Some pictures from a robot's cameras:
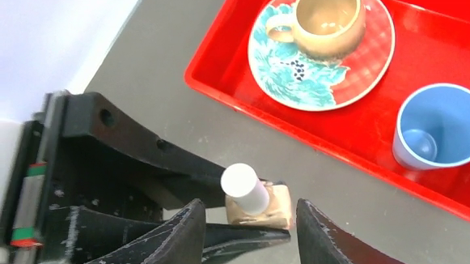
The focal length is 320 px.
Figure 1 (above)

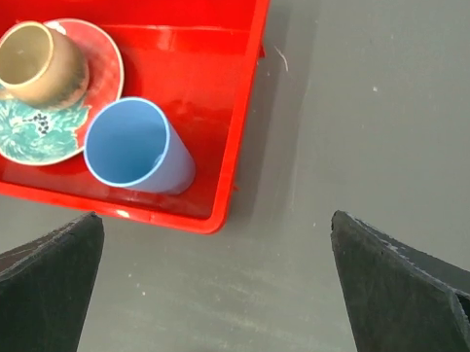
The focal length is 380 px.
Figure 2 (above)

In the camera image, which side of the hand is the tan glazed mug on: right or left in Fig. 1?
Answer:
Right.
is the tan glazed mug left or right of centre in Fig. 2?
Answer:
Left.
